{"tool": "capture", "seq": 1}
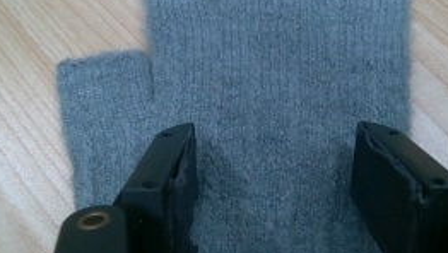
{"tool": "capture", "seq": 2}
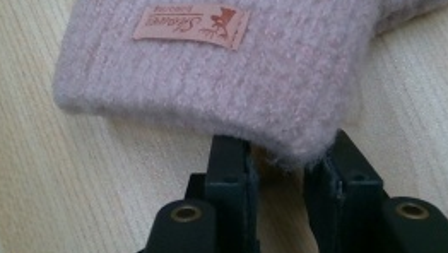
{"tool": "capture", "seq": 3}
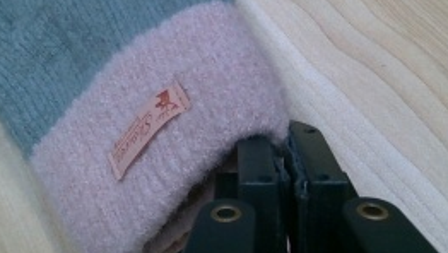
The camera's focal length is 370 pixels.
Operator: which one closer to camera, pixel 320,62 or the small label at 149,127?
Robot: the small label at 149,127
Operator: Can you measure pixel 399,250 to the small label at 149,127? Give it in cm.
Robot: about 7.5 centimeters
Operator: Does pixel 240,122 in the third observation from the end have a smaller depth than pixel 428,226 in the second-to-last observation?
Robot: no
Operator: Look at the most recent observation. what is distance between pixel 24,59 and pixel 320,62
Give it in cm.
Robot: about 12.8 centimeters
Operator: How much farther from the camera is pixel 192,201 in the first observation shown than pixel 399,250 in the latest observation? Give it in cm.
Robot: 3.0 centimeters
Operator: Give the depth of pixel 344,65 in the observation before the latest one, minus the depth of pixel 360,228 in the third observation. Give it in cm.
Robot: 2.3 centimeters
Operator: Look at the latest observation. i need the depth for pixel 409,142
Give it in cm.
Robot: about 15.4 centimeters
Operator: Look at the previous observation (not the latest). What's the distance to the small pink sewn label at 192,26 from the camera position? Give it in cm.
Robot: about 9.5 centimeters
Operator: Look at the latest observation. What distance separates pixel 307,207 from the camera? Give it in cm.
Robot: about 7.4 centimeters
